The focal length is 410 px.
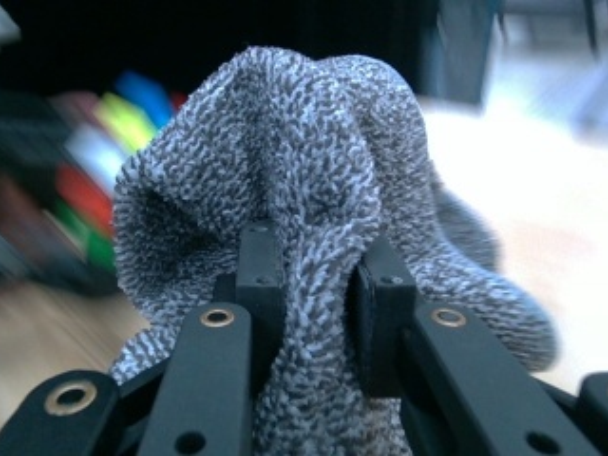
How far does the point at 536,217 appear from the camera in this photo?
0.384m

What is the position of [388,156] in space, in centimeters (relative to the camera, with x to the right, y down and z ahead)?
(2.2, -1.9, 11.1)

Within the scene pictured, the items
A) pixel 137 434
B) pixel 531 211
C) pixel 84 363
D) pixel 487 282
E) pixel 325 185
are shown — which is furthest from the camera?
pixel 531 211

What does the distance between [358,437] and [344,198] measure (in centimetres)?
4.6

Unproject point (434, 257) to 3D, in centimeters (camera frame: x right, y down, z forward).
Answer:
(3.8, 0.9, 12.4)

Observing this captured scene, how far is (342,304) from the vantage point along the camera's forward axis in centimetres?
8.2

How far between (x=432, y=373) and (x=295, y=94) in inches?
2.36

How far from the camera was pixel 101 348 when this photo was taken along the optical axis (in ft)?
0.958

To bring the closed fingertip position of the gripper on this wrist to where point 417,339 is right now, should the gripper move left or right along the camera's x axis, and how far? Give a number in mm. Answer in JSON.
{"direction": "right", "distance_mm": 18}

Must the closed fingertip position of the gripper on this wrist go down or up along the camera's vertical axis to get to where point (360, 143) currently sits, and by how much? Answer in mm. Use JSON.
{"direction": "up", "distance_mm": 24}

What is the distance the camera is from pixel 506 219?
1.264 ft

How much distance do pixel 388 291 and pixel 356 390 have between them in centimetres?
2.2

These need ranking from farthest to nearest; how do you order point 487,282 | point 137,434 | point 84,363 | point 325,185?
point 84,363, point 487,282, point 325,185, point 137,434

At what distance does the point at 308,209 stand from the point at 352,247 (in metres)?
0.013

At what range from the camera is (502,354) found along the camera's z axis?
0.208 ft

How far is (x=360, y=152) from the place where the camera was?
0.084m

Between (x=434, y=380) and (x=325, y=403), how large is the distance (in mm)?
24

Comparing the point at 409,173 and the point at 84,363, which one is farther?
the point at 84,363

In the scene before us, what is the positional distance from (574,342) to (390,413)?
22.9 cm

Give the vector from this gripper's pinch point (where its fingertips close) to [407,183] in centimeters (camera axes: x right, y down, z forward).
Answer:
(2.8, -1.9, 0.5)

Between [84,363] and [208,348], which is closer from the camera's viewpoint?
[208,348]

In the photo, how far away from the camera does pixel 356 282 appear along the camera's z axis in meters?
0.081

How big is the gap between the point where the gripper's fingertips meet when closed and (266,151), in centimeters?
3.2

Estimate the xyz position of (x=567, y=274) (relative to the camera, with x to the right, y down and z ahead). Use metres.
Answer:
(0.192, 0.034, 0.315)

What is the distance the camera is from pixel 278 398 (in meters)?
0.076

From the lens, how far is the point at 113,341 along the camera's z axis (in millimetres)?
298
